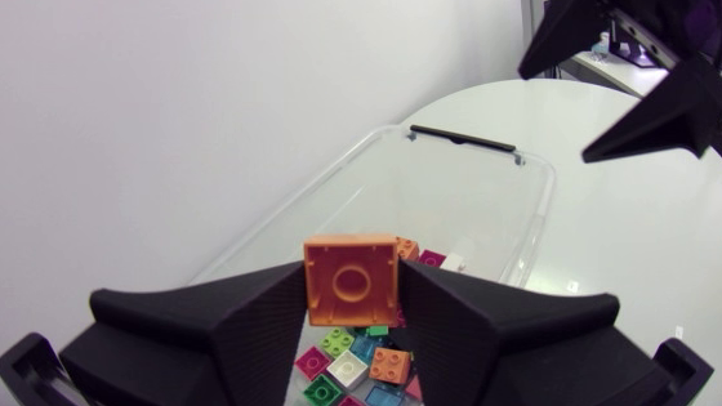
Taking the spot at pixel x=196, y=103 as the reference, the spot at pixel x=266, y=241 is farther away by 0.121 m.
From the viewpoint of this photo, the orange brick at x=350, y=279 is 0.094 m away.
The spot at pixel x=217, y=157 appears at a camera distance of 0.407 m.
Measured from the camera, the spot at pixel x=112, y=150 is 0.282 m away.
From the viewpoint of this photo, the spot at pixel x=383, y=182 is 0.307 m away.
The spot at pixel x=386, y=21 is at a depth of 0.544 m.
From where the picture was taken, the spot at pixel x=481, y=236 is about 0.295 m away.
